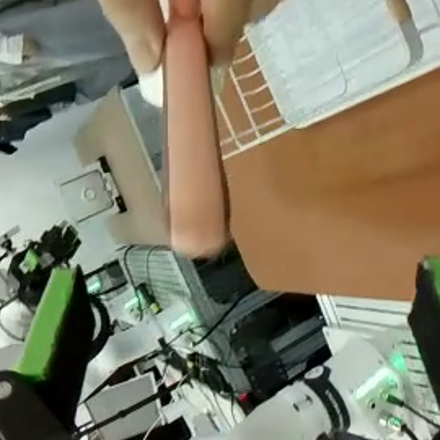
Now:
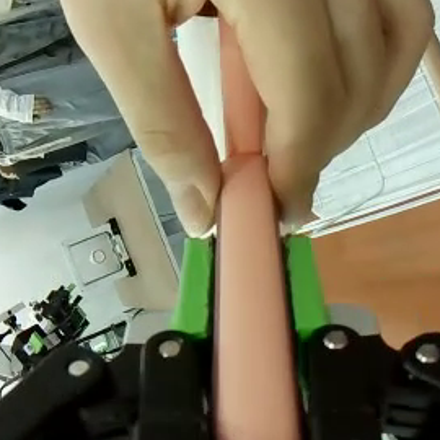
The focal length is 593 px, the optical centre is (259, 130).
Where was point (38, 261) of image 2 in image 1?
[30, 202]
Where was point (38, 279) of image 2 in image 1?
[31, 218]
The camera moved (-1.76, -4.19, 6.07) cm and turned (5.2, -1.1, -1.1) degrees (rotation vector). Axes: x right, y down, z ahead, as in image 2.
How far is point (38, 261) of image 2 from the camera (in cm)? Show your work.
Match in image 1: (30, 202)
Lens distortion: too large to triangulate
Depth by eye ≈ 307.2 cm
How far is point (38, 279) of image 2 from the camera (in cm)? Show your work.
Match in image 1: (31, 218)
Lens distortion: too large to triangulate
Depth by eye ≈ 304.8 cm
